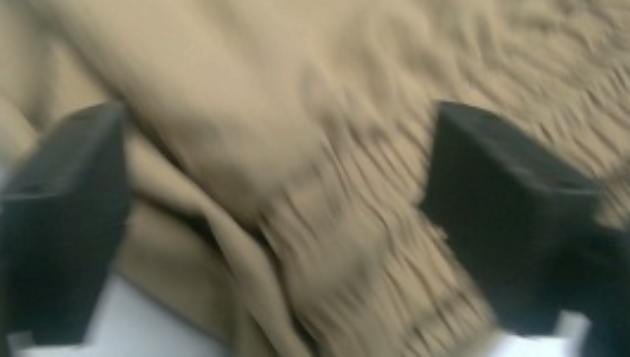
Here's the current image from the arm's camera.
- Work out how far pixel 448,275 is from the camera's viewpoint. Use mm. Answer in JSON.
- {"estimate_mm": 156}
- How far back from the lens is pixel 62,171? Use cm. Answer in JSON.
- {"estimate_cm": 7.4}
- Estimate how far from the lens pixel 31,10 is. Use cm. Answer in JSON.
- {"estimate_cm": 16.3}
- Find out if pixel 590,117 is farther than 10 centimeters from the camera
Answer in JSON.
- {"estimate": true}
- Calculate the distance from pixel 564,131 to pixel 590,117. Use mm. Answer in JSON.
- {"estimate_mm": 12}
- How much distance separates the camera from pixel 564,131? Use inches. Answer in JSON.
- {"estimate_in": 7.6}
